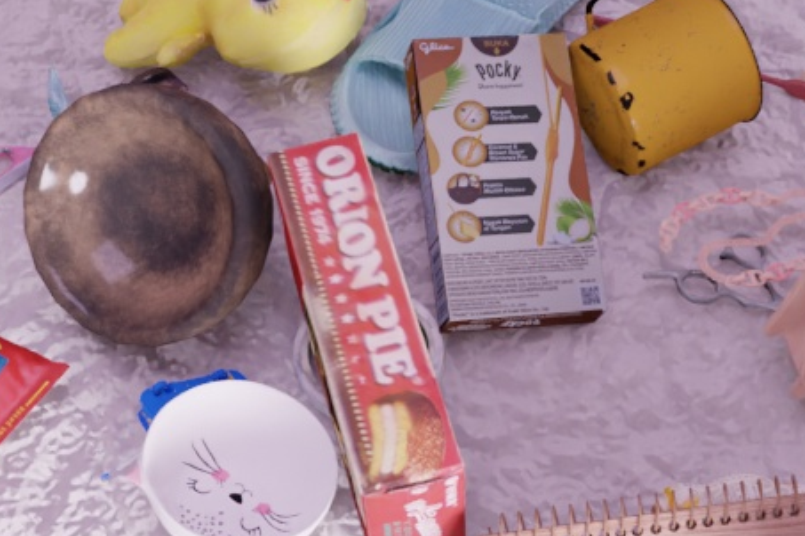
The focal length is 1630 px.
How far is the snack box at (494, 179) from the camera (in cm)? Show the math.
Edge pixels: (488, 35), (522, 325)
True size ~ 18.5 cm
Size in pixels = sqrt((522 - 488)**2 + (325 - 35)**2) = 292 px
Depth = focal length * true size / size in pixels = 1630 * 18.5 / 292 = 103.3 cm
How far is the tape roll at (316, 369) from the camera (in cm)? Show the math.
Edge pixels: (298, 380), (435, 317)
True size ~ 9.5 cm
Size in pixels = sqrt((435 - 298)**2 + (380 - 317)**2) = 151 px
Depth = focal length * true size / size in pixels = 1630 * 9.5 / 151 = 102.5 cm
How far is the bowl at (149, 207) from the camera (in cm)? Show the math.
Edge pixels: (149, 73), (149, 347)
True size ~ 17.2 cm
Size in pixels = 347 - 73 = 274 px
Depth = focal length * true size / size in pixels = 1630 * 17.2 / 274 = 102.3 cm
